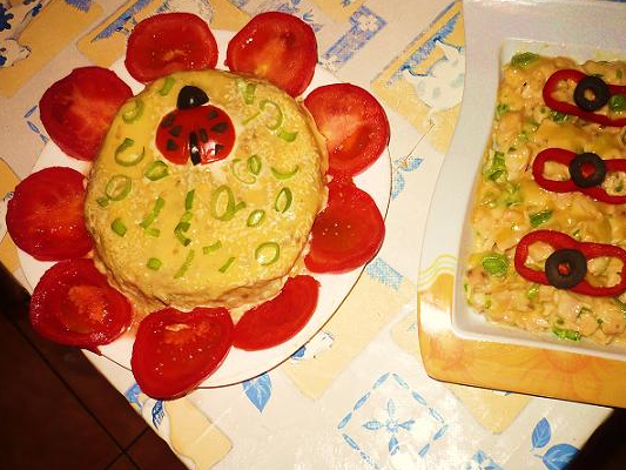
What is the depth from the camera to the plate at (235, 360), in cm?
51.2
